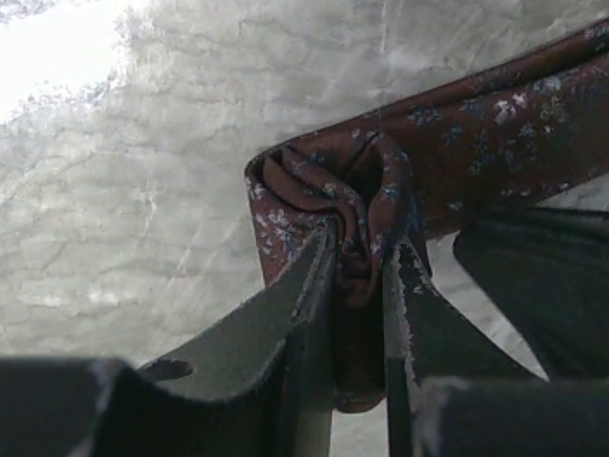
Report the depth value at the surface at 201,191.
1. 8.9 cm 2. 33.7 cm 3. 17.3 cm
3

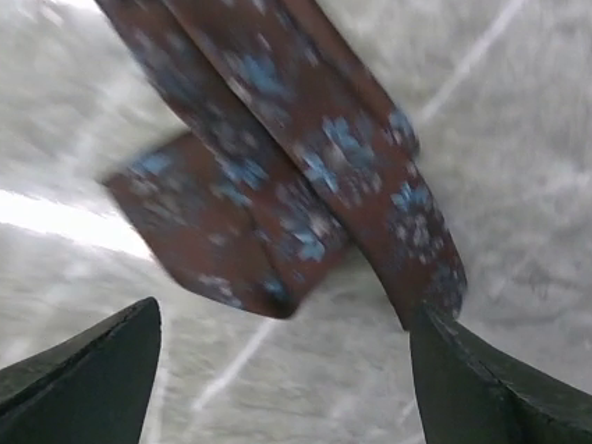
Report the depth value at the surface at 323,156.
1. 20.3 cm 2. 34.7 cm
1

